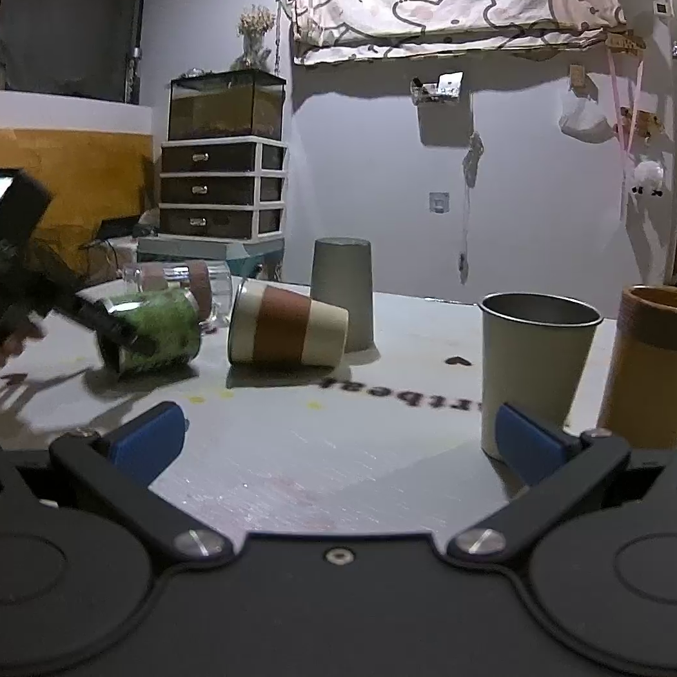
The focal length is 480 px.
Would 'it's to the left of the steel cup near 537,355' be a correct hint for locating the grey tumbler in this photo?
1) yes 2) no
1
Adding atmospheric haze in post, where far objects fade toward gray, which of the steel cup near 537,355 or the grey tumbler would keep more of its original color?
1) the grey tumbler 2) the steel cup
2
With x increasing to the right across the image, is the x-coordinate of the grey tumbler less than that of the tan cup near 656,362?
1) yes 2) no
1
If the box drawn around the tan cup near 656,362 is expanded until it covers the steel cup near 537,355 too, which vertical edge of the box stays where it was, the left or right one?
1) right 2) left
1
